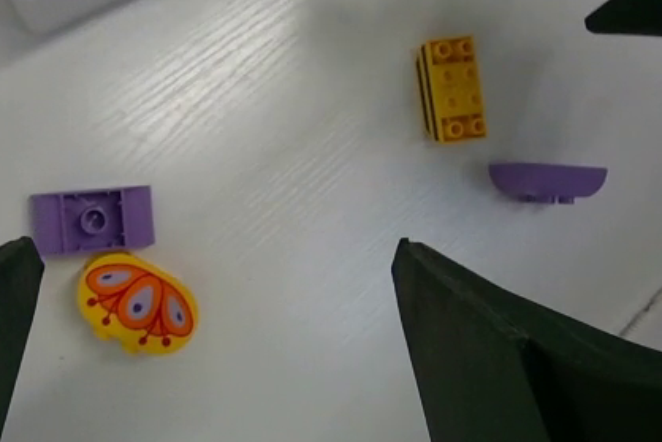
Suppose the picture is rotated 270 degrees counterclockwise. Is the purple lego seen at (106, 219) then in the top or bottom half?
1) top
2) bottom

1) top

If the purple lego seen at (106, 219) is struck on the side facing toward the yellow lego seen at (445, 64), which way does it get knocked from the camera's view, right or left?
1) left
2) right

1) left

If the image were mirrored left to right before planning, on which side, left or right, would the yellow lego seen at (445, 64) appear?
1) right
2) left

2) left

